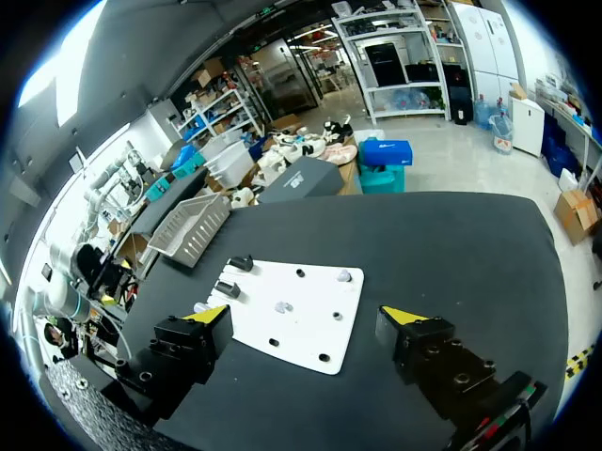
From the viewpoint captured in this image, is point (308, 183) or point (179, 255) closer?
point (179, 255)

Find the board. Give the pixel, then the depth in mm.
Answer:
(310,287), 303 mm

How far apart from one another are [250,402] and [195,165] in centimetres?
242.5

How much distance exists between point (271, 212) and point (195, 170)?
6.748ft

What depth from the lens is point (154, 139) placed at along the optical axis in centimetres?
336.0

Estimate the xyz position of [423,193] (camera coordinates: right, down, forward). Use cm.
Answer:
(23.7, -8.6, 34.0)

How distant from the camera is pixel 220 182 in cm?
180.3

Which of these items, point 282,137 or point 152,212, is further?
point 152,212

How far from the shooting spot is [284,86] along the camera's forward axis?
12.245ft

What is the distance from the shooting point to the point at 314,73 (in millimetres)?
3882

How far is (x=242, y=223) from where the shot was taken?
531 mm

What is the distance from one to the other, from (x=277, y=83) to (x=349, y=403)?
4.967 meters

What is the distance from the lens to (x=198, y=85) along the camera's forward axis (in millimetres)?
2971

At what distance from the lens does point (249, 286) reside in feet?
1.160

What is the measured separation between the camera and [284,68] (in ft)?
11.091

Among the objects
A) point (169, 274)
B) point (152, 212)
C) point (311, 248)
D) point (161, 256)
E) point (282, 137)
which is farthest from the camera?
point (152, 212)

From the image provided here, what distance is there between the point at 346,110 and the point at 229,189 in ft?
10.107

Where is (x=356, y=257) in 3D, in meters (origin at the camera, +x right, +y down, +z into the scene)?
(0.082, 0.036, 0.313)
